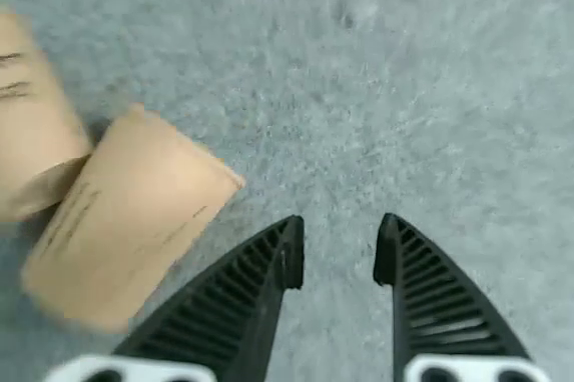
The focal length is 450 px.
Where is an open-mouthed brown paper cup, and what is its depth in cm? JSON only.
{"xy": [150, 187], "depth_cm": 19.3}
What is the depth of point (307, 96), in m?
0.294
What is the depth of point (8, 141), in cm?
20.8
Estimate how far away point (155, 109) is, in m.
0.277
